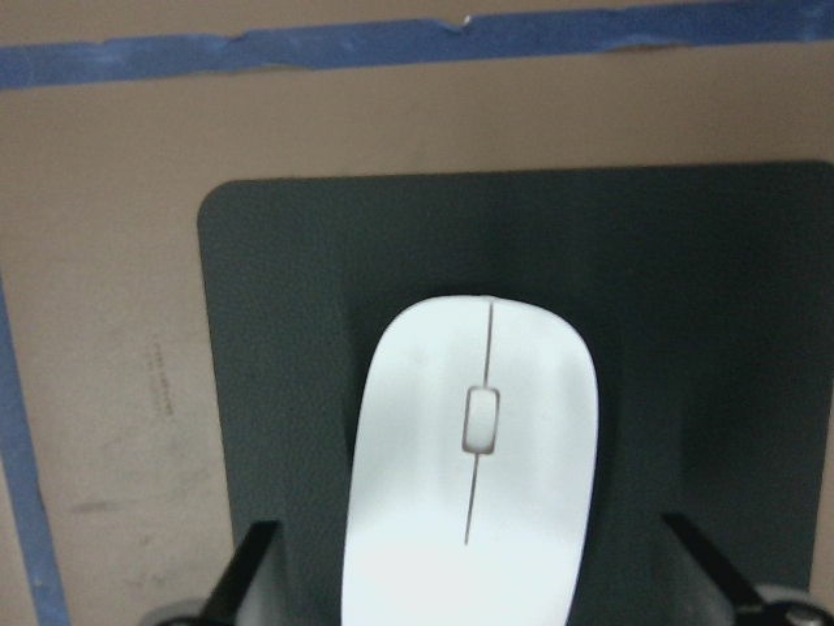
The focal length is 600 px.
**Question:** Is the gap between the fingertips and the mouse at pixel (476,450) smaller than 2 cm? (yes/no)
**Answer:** no

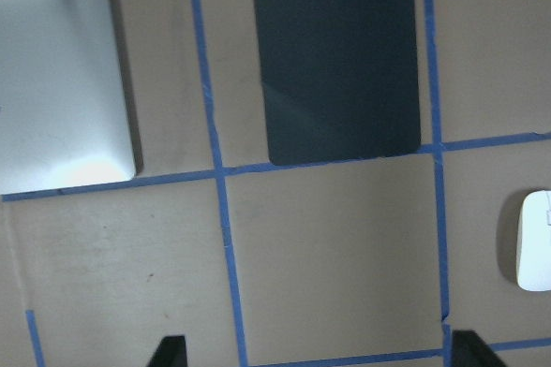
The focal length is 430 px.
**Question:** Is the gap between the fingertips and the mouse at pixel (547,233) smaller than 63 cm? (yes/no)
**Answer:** yes

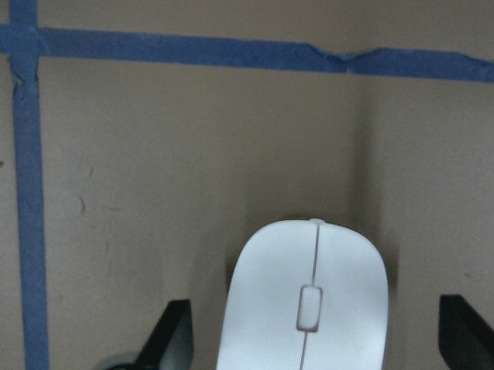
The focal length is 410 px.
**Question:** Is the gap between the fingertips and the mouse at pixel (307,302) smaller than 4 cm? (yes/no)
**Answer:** yes

